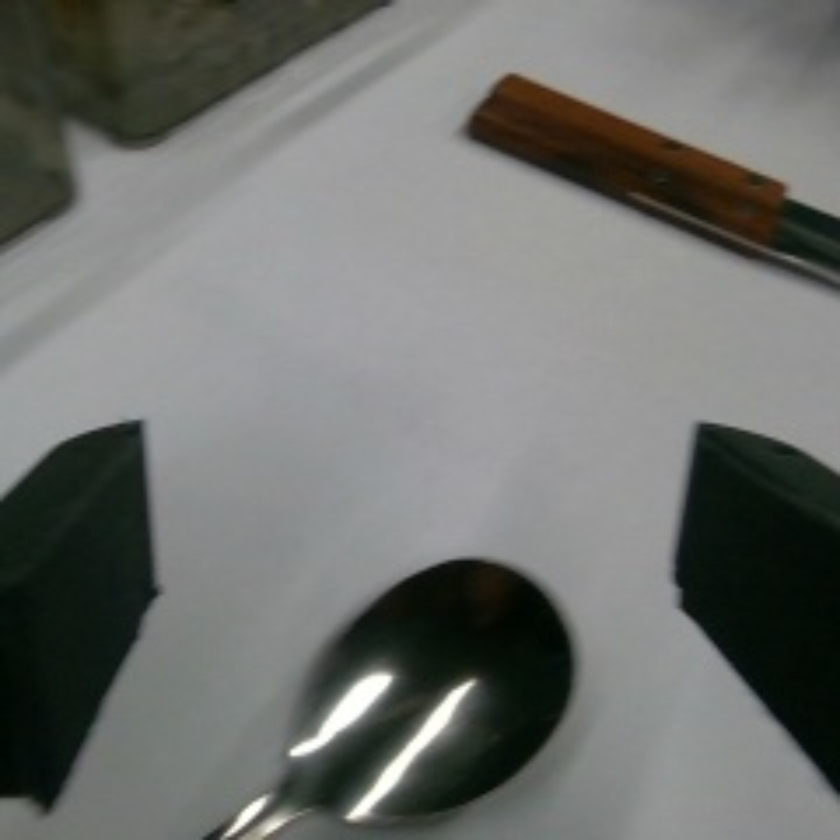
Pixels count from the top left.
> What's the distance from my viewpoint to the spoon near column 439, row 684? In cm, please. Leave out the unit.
12.8
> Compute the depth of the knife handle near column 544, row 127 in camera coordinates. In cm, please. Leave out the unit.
24.0
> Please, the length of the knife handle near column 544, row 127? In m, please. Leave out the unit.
0.095
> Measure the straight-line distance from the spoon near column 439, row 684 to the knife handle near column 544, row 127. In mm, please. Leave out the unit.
183
